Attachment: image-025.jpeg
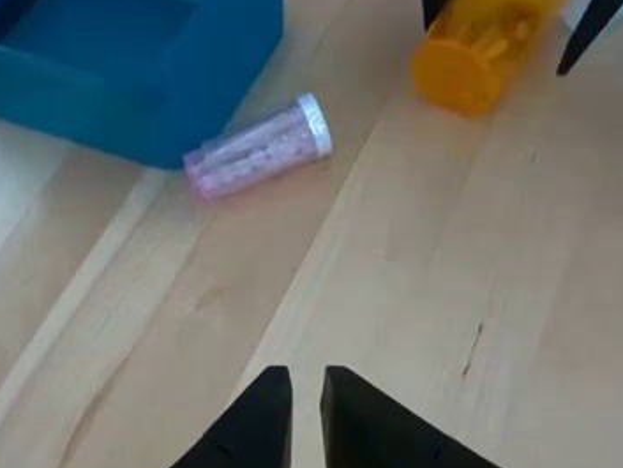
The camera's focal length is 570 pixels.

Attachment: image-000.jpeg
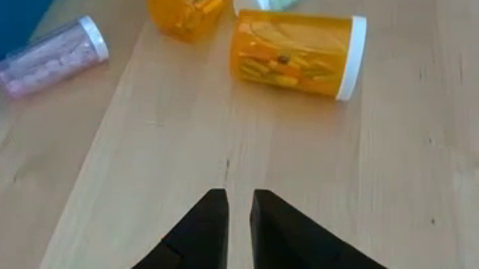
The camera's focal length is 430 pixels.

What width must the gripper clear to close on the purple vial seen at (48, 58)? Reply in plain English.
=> 1.0 inches
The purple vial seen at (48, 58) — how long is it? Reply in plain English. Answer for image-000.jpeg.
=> close to 2.4 inches
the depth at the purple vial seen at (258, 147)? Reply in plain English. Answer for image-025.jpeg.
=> Approximately 9.7 inches.
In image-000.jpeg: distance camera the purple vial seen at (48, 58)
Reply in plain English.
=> It's about 9.6 inches away.
